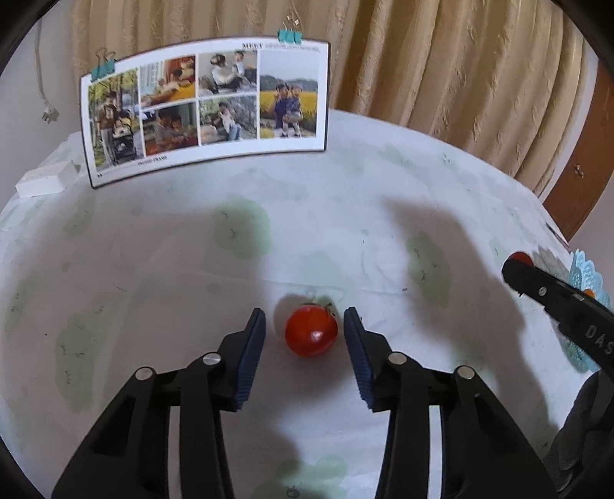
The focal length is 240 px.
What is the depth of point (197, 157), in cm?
22.5
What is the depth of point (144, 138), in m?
0.19
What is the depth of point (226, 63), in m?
0.18
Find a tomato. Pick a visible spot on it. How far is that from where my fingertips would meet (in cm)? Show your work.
Where the fingertips would meet: at (304, 314), depth ≈ 13.1 cm
Tomato: at (310, 326), depth ≈ 11.1 cm
Ahead = object depth - fingertip depth = 11.1 - 13.1 = -2.0 cm
Right of the fingertips ≈ 0.3 cm
Down from the fingertips ≈ 0.1 cm
Straight-line distance = √(ahead² + right² + down²) = √((-2.0)² + 0.3² + 0.1²) = 2.0 cm
